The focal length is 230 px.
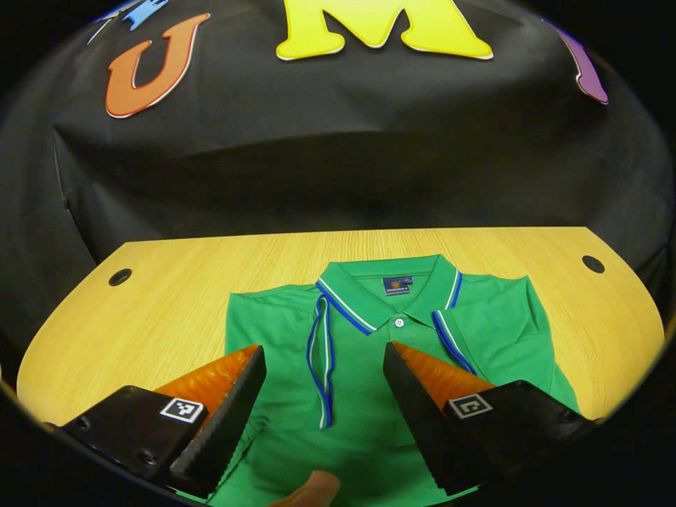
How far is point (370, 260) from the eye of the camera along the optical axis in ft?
0.950

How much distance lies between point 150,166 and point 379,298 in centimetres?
52.0

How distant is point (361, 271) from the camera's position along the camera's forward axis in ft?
0.849

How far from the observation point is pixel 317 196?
1.199 ft

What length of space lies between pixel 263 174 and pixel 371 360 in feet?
1.129

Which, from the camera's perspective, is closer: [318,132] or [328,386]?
[328,386]

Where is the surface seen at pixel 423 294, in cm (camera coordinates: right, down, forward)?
(8.7, 4.6, 21.3)

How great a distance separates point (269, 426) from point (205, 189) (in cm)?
43.4

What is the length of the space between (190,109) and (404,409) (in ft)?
1.720

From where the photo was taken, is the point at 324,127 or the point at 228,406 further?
the point at 324,127

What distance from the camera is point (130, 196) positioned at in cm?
35.9

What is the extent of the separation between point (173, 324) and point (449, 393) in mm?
263

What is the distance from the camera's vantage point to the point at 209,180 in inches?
13.91

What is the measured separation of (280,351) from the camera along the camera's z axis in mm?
169

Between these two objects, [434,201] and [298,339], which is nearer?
[298,339]

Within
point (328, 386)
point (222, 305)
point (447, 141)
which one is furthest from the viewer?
point (447, 141)

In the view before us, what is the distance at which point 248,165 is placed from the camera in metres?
0.332

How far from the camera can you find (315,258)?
303 mm

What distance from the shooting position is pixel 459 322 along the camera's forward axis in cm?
18.0

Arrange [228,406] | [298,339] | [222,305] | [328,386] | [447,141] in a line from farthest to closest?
[447,141]
[222,305]
[298,339]
[328,386]
[228,406]

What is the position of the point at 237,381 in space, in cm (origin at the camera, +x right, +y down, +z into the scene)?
(-4.8, 7.2, 8.7)

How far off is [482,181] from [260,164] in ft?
1.220

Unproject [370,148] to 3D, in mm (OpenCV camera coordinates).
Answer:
(52, -176, 299)
